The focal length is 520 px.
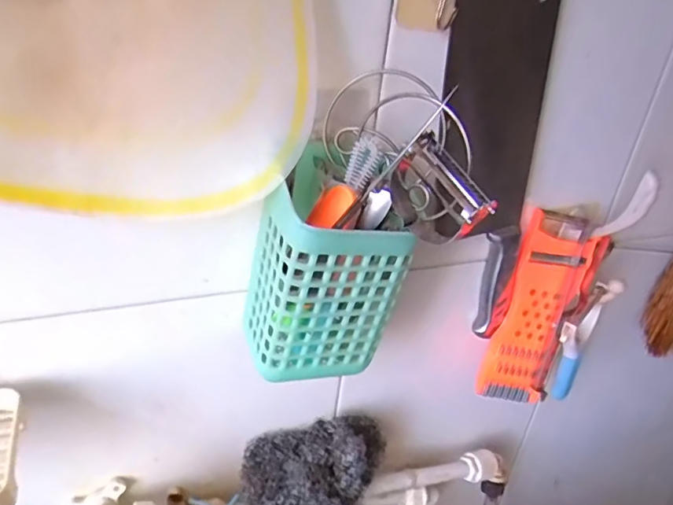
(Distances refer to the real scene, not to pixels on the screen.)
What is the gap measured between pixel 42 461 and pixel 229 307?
0.545ft

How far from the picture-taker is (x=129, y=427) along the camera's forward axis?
379 mm

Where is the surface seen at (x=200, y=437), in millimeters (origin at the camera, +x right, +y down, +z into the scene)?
(-109, 148, 419)

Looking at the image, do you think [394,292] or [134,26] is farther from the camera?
[394,292]

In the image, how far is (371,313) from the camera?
1.063 feet

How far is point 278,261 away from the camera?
0.964ft

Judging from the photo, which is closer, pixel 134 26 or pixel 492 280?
pixel 134 26

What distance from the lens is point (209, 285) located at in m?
0.35

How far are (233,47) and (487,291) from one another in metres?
0.29

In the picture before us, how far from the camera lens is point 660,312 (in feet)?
1.72

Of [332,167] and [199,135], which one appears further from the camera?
[332,167]

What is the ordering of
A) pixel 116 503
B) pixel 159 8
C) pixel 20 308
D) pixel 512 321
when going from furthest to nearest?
pixel 512 321 > pixel 116 503 > pixel 20 308 > pixel 159 8

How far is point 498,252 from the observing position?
0.42 meters

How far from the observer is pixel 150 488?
1.351 feet

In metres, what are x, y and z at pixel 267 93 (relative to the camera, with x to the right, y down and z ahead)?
(-0.036, -0.084, 0.276)

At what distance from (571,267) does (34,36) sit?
0.41m

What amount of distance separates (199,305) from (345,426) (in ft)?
0.54

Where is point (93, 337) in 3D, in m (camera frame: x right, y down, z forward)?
(-0.155, 0.054, 0.334)

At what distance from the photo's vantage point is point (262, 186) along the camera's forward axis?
0.952ft

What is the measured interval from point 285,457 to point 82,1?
0.35 m

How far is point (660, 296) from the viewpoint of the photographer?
0.53 meters

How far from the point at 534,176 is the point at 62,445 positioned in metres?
0.69

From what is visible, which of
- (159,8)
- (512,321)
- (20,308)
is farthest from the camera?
(512,321)
